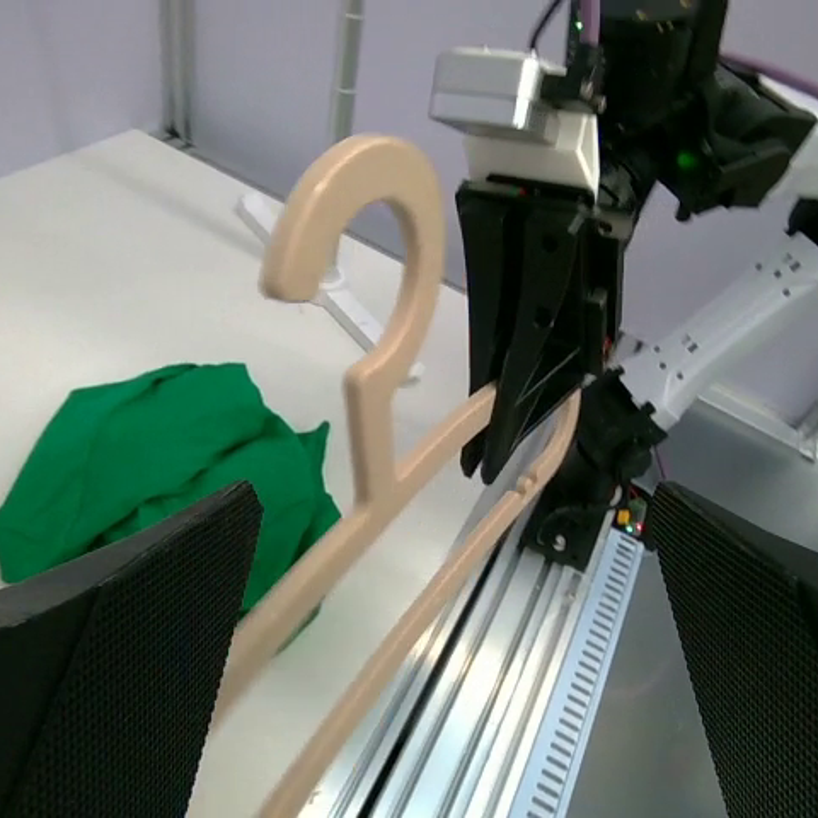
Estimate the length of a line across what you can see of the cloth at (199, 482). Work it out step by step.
True span ≈ 24.2 cm
Edge pixels: (26, 461), (330, 498)
Apparent span = √((330 − 26)² + (498 − 461)²) = 306 px
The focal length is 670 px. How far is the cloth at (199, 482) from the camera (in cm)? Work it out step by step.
Distance from the camera = focal length × true span / apparent span = 670 × 24.2 / 306 = 53.0 cm
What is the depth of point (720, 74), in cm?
35.2
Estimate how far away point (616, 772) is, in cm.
51.8
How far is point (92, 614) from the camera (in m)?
0.08
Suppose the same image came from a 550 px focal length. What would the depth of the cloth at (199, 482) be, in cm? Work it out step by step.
Distance from the camera = focal length × true span / apparent span = 550 × 24.2 / 306 = 43.5 cm
